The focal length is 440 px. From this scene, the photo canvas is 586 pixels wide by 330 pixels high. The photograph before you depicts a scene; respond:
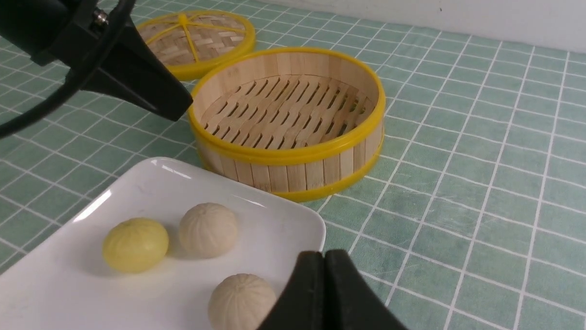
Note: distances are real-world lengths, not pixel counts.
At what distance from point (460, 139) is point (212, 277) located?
0.33 meters

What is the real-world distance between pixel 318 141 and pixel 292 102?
0.327 feet

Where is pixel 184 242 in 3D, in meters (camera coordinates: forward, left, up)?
(0.384, 0.094, -0.068)

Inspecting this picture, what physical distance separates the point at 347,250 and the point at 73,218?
266mm

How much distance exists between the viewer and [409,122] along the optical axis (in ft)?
1.83

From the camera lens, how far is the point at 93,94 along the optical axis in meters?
0.67

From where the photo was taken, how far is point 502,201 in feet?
1.45

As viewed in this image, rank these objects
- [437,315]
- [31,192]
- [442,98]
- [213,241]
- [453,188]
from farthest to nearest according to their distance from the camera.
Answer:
[442,98] → [31,192] → [453,188] → [213,241] → [437,315]

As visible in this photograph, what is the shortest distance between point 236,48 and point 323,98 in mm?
208

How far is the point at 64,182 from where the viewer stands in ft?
1.69

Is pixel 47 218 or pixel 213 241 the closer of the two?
pixel 213 241

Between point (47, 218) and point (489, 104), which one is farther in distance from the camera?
point (489, 104)

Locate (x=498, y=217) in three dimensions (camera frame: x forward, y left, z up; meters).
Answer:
(0.425, -0.201, -0.051)

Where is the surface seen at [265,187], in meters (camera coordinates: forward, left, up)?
(0.452, 0.029, -0.024)

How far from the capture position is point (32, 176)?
52.9cm

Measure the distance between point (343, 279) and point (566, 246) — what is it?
382mm

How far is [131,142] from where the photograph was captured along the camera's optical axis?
56.8 centimetres

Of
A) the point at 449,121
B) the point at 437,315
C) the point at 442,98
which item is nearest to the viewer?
the point at 437,315

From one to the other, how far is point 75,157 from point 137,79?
0.31 m

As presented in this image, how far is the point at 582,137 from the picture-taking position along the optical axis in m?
0.51

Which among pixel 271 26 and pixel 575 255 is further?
pixel 271 26

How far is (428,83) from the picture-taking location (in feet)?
2.06

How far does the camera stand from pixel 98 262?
16.12 inches
